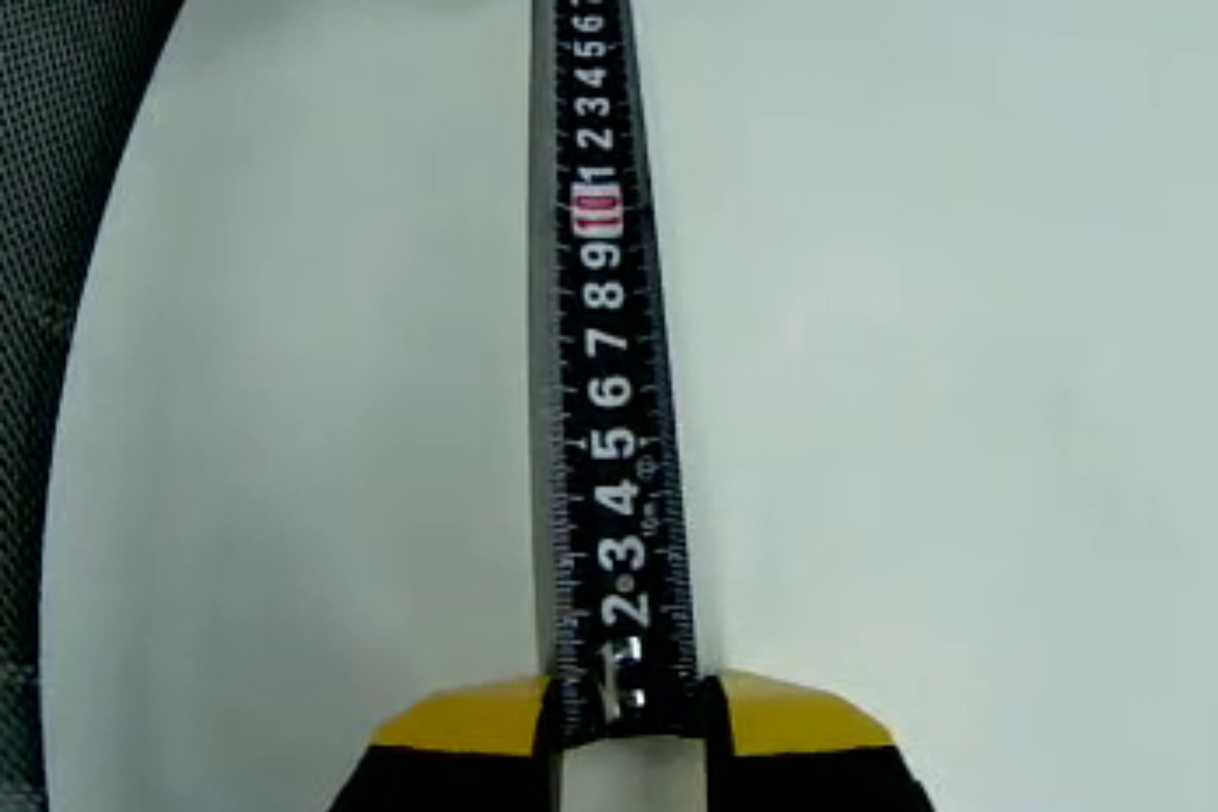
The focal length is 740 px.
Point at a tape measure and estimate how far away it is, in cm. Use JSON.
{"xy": [624, 642], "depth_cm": 11.7}
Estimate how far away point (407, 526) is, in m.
0.140
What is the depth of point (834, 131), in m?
0.176
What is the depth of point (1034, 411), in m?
0.145
